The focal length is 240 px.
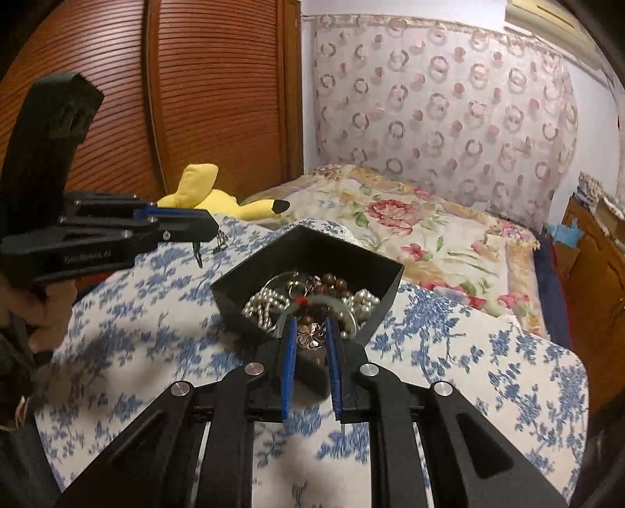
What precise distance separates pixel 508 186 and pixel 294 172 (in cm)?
165.7

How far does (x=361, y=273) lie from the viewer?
9.64 inches

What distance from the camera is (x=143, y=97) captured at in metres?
0.54

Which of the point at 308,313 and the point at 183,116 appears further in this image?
the point at 183,116

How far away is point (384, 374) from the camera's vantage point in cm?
7.5

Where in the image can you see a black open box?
(234,301)

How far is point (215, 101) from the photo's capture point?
77.0 centimetres

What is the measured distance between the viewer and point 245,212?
702mm

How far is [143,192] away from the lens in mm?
709

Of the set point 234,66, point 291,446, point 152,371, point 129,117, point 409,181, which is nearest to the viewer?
point 291,446

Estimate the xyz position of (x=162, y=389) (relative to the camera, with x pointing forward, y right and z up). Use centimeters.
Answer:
(17.2, -14.0, -11.8)

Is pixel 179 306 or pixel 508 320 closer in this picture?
pixel 179 306

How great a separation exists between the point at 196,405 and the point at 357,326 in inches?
5.91

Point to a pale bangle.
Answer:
(313, 300)

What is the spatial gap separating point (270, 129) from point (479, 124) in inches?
60.08

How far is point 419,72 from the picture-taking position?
127.1cm

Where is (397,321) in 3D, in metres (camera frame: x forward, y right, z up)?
(0.234, 0.089, -0.059)

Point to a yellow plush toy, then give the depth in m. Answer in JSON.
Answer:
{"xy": [218, 199], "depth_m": 0.665}

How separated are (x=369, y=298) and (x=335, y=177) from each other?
1162 millimetres

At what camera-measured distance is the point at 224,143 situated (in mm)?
912
